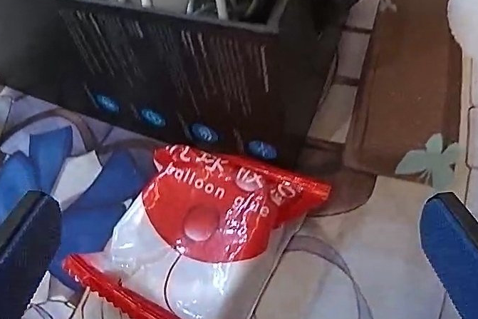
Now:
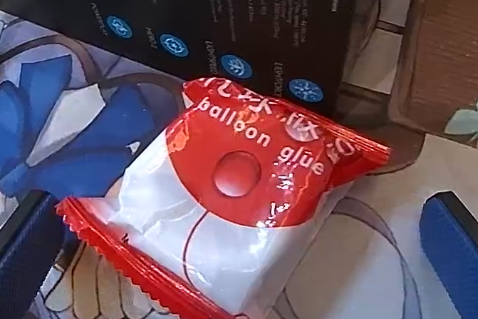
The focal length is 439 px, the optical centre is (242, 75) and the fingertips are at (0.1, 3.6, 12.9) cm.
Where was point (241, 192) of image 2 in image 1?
[205, 236]
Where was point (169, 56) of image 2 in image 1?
[151, 125]
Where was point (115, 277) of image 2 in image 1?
[116, 311]
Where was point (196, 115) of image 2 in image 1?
[164, 178]
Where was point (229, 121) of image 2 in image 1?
[190, 180]
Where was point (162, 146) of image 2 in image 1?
[140, 205]
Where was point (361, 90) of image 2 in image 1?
[319, 142]
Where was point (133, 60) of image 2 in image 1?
[123, 128]
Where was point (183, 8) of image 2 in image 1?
[154, 89]
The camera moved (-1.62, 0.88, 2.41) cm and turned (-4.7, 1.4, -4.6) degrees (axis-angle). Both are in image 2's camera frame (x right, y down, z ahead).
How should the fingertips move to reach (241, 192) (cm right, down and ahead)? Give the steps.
Match in image 1: (205, 236)
Lens distortion: small
Corrected for the turn = (205, 236) rotated by (4.7, -1.4, 4.6) degrees = (184, 193)
Disparity in x = 184 − 241 = -57 px
Pixels from centre = 184 − 242 = -58 px
Depth = (focal length × move right − pixels from centre × move ahead) / disparity = (439 × (-1.62) − (-58) × 2.41) / (-57) = (-711.18 − (-139.78)) / (-57) = -571.4 / (-57) = 10.0 cm
Right of the camera = (x − centre x) × depth / focal length = (241 − 242) × 10.0 / 439 = 0.0 cm
Down from the camera = (y − centre y) × depth / focal length = (192 − 75) × 10.0 / 439 = 2.7 cm
From the fingertips = (right, down, depth) − fingertips = (0.0, 2.7, 10.0) − (0.1, 3.6, 12.9) = (-0.1, -0.9, -2.9) cm
Would the fingertips close on that exact spot? maybe
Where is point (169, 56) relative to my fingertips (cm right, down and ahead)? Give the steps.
Match in image 1: (151, 125)
Lens distortion: small
Corrected for the turn = (151, 125) rotated by (4.7, -1.4, 4.6) degrees = (138, 81)
Disparity in x = 138 − 169 = -31 px
Pixels from centre = 138 − 242 = -104 px
Depth = (focal length × move right − pixels from centre × move ahead) / disparity = (439 × (-1.62) − (-104) × 2.41) / (-31) = (-711.18 − (-250.64)) / (-31) = -460.54 / (-31) = 14.9 cm
Right of the camera = (x − centre x) × depth / focal length = (169 − 242) × 14.9 / 439 = -2.5 cm
Down from the camera = (y − centre y) × depth / focal length = (56 − 75) × 14.9 / 439 = -0.6 cm
From the fingertips = (right, down, depth) − fingertips = (-2.5, -0.6, 14.9) − (0.1, 3.6, 12.9) = (-2.6, -4.2, 2.0) cm
Would the fingertips close on that exact spot? no
